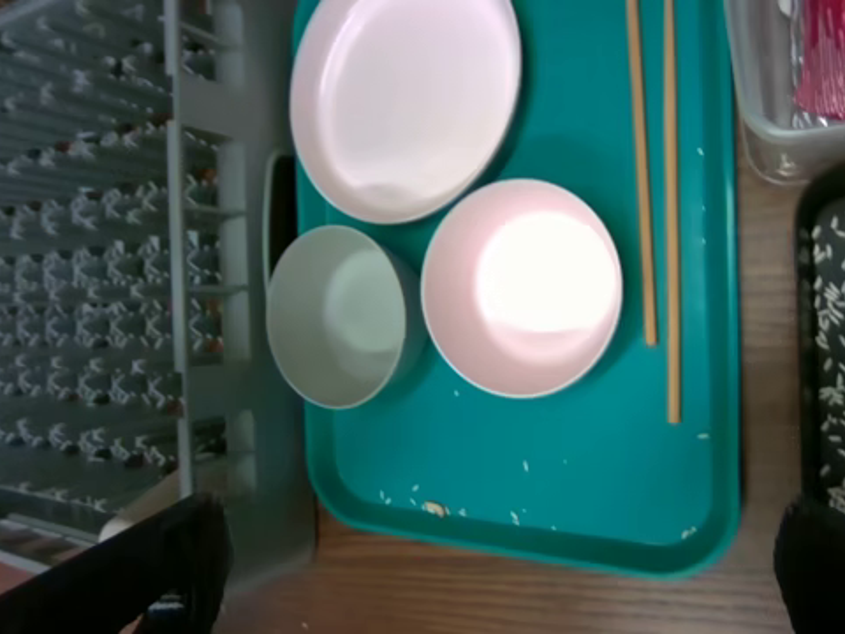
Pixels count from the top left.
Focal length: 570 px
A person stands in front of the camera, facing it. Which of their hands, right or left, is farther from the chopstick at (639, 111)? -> right
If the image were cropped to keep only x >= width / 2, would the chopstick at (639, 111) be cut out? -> no
